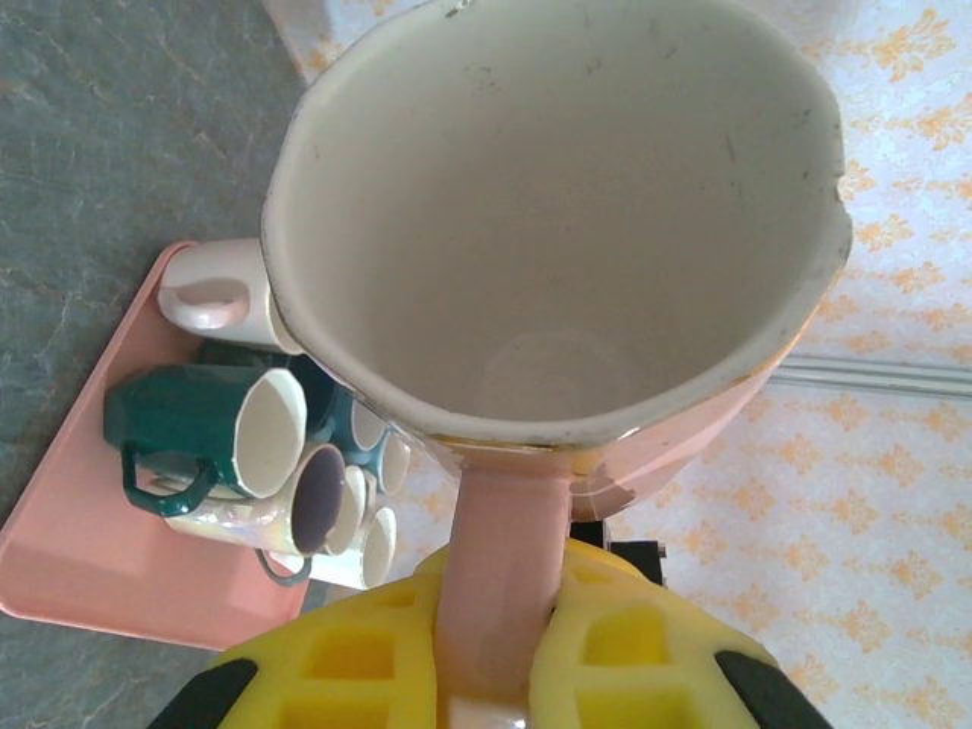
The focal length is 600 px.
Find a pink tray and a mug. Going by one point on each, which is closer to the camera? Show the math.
Pink tray: pixel (93, 562), depth ≈ 39.6 cm
Mug: pixel (207, 426), depth ≈ 35.7 cm
Comparison: 35.7 < 39.6
Closer: mug
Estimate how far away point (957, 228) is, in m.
0.604
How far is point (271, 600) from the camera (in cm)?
61.7
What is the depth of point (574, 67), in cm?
10.6
